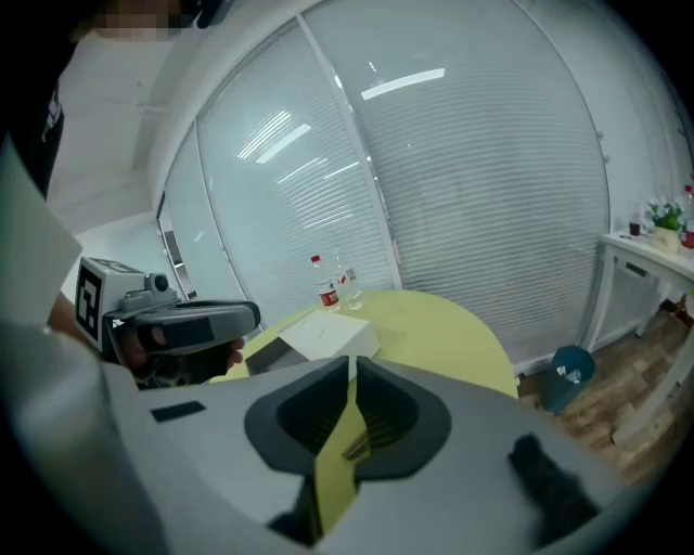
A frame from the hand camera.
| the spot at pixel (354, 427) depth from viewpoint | 21 centimeters |
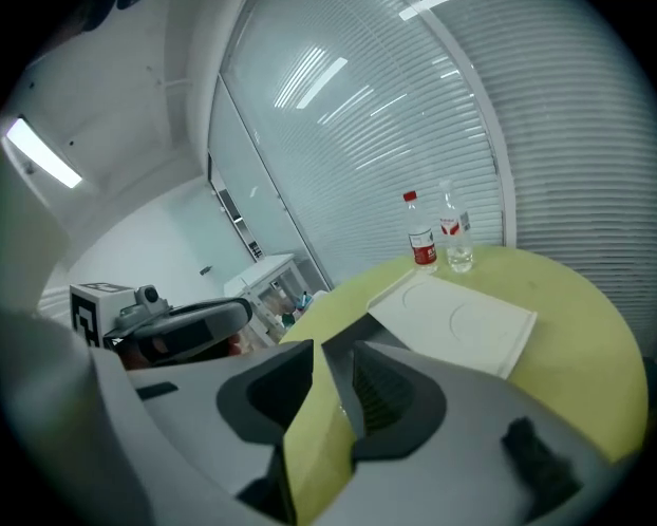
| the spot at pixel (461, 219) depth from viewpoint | 29 centimeters |
